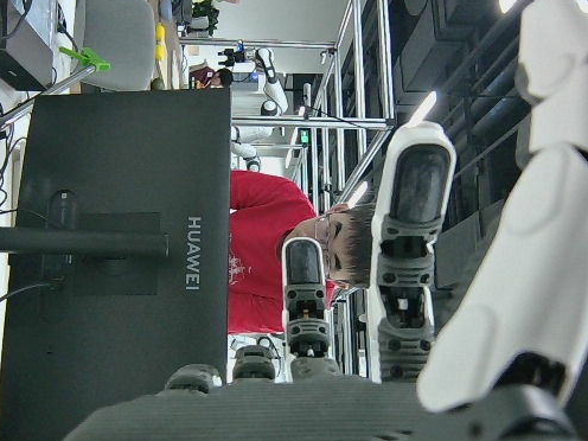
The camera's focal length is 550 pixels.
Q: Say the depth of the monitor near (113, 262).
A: The photo places the monitor near (113, 262) at a depth of 779mm.
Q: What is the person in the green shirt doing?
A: The shirt is red, not green; the person is behind the monitor.
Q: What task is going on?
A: No clear task is visible; the robot hand is raised with its fingers extended and holds nothing in view.
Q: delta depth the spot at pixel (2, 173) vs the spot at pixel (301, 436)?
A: The distance from the camera to the spot at pixel (2, 173) minus the distance to the spot at pixel (301, 436) comes out to 865mm.
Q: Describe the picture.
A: A sideways view of a lab shows black-and-white robot fingers in front of the back of a black Huawei monitor, with a person in red behind it and metal frames and robot arms in the background.
